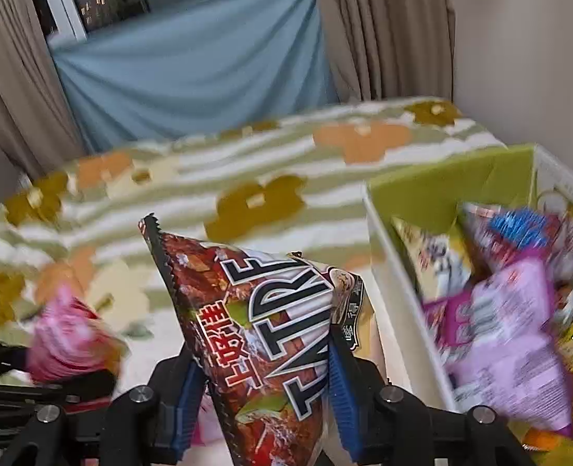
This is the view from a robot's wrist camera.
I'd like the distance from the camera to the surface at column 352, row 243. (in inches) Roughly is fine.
about 26 inches

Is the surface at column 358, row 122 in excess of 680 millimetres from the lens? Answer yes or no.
yes

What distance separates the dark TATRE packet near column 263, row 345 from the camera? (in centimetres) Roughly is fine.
about 10 centimetres

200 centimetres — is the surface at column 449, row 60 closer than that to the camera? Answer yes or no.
yes

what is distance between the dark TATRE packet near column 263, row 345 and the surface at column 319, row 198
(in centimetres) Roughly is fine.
about 70 centimetres

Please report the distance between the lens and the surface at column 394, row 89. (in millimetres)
about 1312 millimetres

